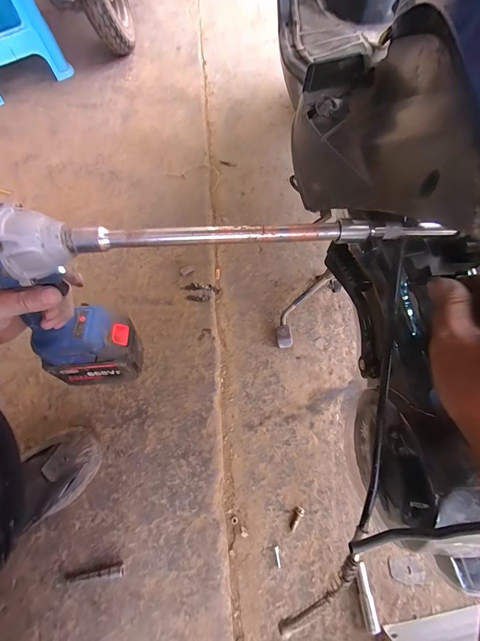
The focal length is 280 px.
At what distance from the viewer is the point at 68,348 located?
13.51 inches

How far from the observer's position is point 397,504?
0.789 ft

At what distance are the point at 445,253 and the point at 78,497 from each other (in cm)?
62.5

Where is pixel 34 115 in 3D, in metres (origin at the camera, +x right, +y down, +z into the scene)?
(-0.706, -0.705, 0.962)

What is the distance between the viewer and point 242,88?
1.128 m

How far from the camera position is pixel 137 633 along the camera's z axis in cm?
40.2

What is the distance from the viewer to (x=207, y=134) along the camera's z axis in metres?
0.953

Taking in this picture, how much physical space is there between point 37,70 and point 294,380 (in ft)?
4.871

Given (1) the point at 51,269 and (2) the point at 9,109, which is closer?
(1) the point at 51,269

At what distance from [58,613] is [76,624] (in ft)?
0.101

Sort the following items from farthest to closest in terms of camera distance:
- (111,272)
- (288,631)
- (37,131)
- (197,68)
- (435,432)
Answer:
(197,68), (37,131), (111,272), (288,631), (435,432)

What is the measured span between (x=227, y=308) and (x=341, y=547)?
49.3 cm

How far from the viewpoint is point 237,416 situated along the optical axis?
0.555 meters

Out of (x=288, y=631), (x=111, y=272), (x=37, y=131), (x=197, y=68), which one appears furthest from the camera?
(x=197, y=68)

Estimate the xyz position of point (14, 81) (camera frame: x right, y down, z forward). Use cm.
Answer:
(-85.7, -90.9, 106.3)

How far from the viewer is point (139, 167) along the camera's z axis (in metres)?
0.870

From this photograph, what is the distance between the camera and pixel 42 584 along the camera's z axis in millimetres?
424

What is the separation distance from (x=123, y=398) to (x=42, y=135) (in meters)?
0.951

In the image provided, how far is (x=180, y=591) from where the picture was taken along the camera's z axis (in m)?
0.423

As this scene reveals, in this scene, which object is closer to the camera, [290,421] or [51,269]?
[51,269]

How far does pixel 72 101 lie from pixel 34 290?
3.714 ft

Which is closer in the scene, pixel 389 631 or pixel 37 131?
pixel 389 631

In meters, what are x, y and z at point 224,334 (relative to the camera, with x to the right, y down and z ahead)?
(-0.035, 0.031, 0.635)
